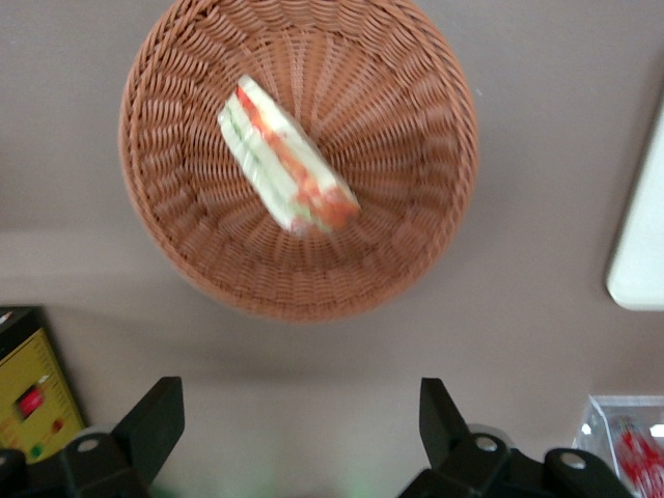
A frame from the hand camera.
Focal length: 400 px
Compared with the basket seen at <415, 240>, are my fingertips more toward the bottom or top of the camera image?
Bottom
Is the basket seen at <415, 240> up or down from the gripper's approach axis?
Up
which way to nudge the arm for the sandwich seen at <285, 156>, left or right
Left
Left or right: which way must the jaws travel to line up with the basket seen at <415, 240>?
Right
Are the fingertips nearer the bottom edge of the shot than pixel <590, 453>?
Nope
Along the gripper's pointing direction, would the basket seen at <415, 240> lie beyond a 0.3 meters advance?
Nope
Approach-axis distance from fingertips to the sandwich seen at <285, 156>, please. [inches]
5.3 inches
